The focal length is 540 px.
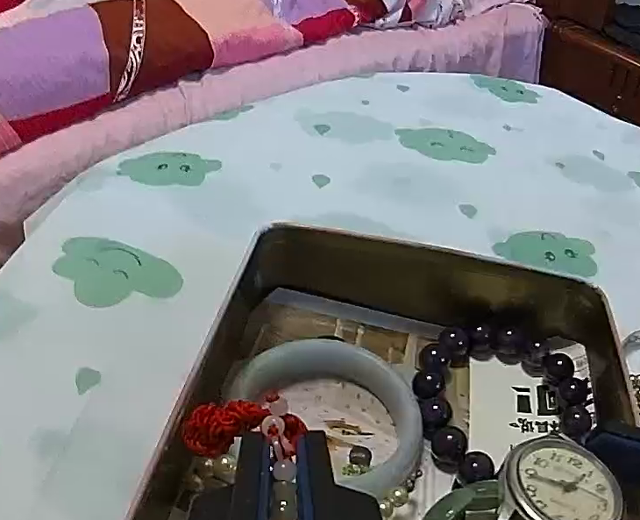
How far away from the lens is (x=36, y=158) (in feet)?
2.11

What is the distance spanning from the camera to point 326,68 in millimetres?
938

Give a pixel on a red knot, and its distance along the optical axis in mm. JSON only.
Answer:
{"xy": [223, 423], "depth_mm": 126}

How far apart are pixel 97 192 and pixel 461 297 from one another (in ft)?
0.70

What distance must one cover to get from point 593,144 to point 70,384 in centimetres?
40.8

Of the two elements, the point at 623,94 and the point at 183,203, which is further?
the point at 623,94

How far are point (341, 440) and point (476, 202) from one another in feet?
0.62

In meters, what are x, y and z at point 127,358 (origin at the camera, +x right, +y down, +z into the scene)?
(-0.080, 0.040, 0.212)

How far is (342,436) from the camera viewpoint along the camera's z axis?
0.20m

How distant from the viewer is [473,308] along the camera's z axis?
0.23 m

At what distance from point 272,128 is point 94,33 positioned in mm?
520

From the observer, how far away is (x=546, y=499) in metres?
0.11

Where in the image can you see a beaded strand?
[285,497]

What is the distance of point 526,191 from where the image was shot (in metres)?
0.34

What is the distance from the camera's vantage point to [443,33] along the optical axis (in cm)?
115.3

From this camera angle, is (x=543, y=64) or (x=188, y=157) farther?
(x=543, y=64)

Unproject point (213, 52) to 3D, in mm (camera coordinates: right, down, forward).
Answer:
(-169, -345, 832)

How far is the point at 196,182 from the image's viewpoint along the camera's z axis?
1.033ft

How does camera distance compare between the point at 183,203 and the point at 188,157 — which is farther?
the point at 188,157
